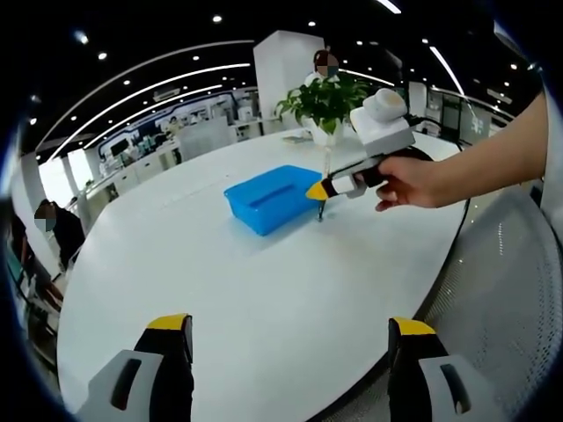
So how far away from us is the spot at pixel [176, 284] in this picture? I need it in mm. 234 mm
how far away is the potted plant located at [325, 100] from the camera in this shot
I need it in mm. 537 mm
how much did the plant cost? Can't tell from a photo.
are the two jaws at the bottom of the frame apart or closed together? They're apart, with a wide gap between them.
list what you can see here A white table with a blue plastic bin, a leafy potted plant, a hand holding a yellow-tipped gripper device, and an office with people in the background.
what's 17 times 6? 102
